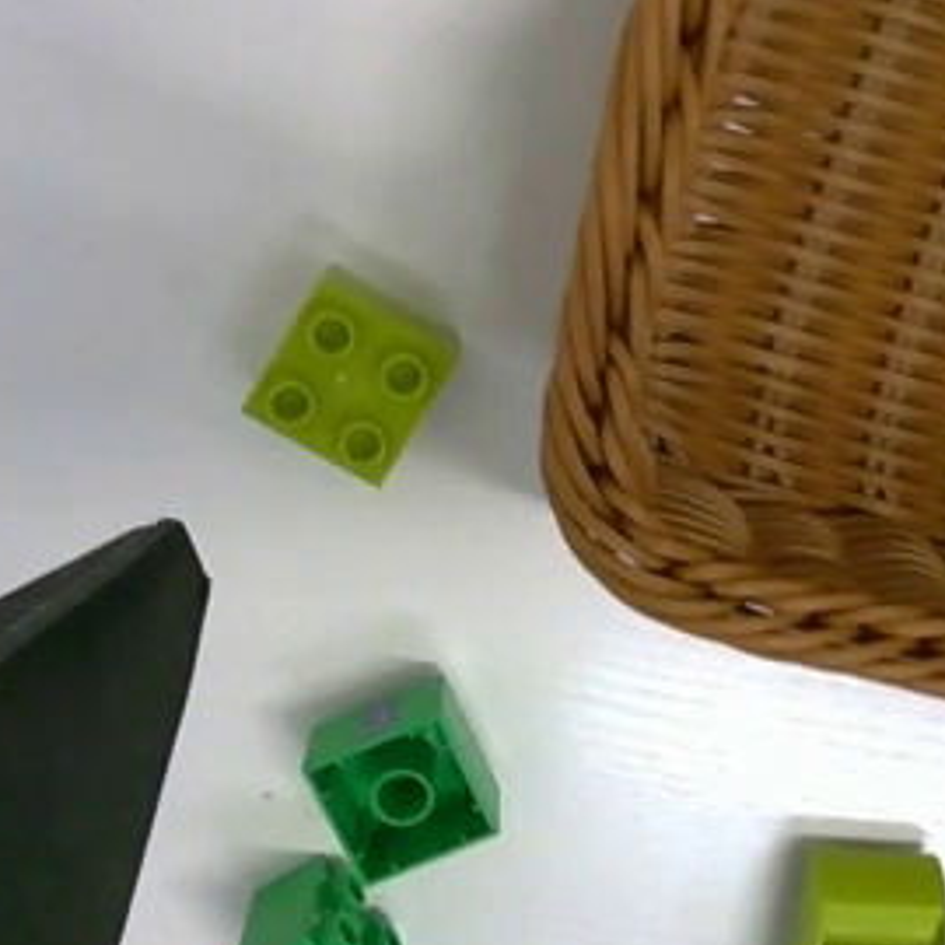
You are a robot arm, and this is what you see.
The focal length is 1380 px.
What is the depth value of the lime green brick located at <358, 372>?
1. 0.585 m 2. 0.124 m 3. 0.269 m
3
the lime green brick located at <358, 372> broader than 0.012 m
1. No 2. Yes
2
